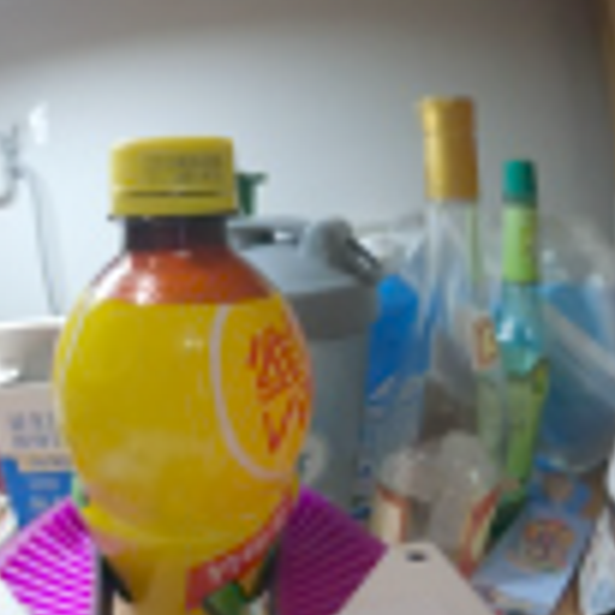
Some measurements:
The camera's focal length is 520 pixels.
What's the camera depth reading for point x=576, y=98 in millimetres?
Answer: 516 millimeters
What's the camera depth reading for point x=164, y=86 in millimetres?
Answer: 505 millimeters
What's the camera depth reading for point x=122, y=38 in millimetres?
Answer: 490 millimeters
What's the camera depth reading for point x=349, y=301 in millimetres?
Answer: 243 millimeters
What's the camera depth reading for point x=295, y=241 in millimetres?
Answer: 254 millimeters
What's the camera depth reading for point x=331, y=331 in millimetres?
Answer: 243 millimeters
